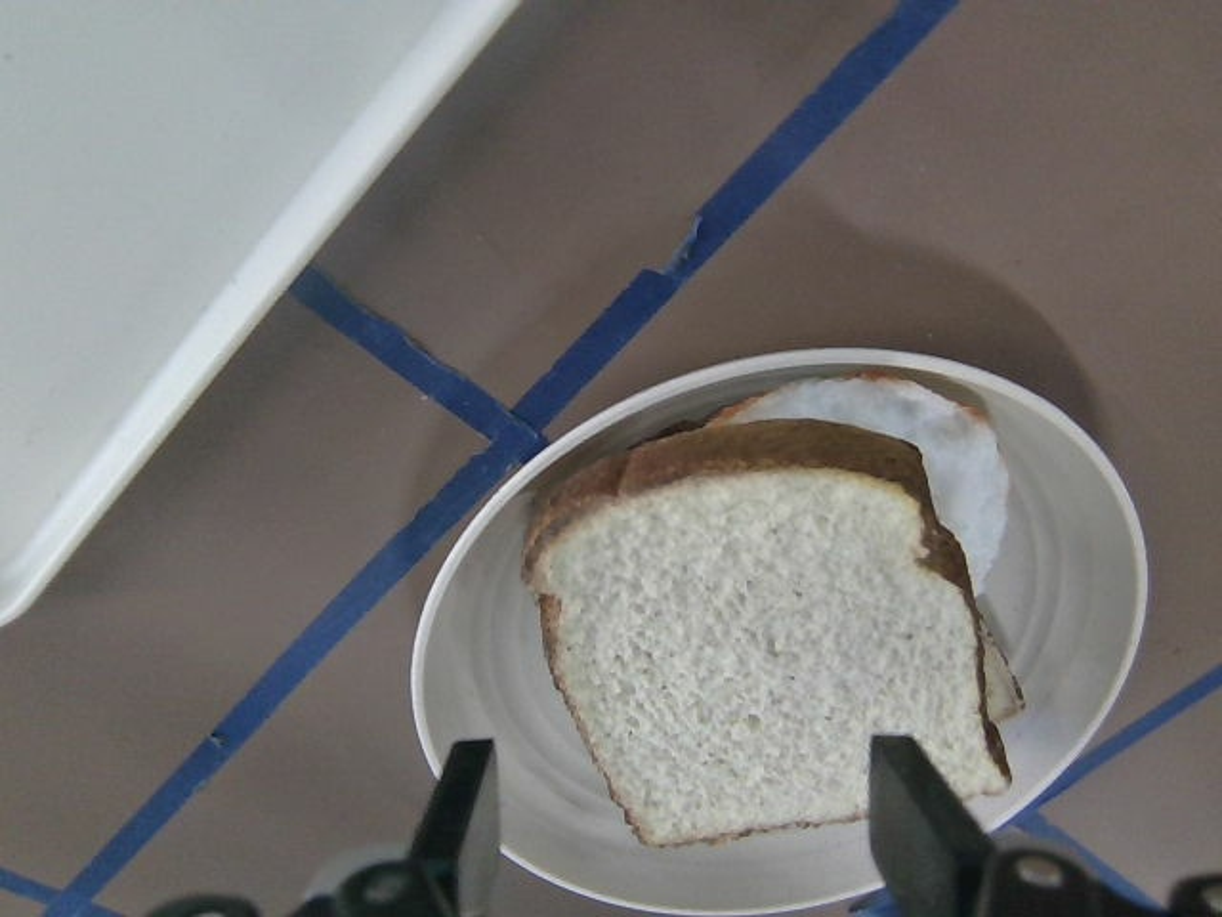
How wide does the hand have to open to take the bread located at (753, 587)? Give it in centimetres. 9.9 cm
Give me the depth of the bread located at (753, 587). Give it in centimetres. Looks like 19.7 cm.
